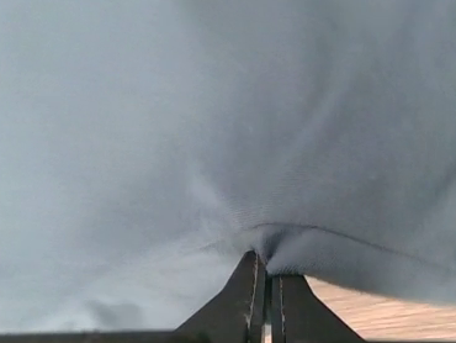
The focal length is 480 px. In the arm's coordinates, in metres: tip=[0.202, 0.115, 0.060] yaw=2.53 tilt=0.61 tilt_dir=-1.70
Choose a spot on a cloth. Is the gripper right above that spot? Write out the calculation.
Cloth: at (131, 101)
Where the gripper would land: (307, 218)
Error right in the image ≈ -0.075 m
Error up in the image ≈ 0.042 m
Image right, in the arm's axes = (cos(yaw), sin(yaw)) = (cos(2.53), sin(2.53)) = (-0.819, 0.574)
Image up, in the arm's axes = (-sin(yaw), cos(yaw)) = (-0.574, -0.819)
Move = error right × image right + error up × image up = -0.075 × (-0.819, 0.574) + 0.042 × (-0.574, -0.819) = (0.037, -0.077) m
Goal = tip + move = (0.202, 0.115) + (0.037, -0.077) = (0.239, 0.038) m
Length of the move = √(0.037² + (-0.077)²) = 0.085 m
Lined up (within 0.02 m)? 0.085 ≥ 0.02, so no
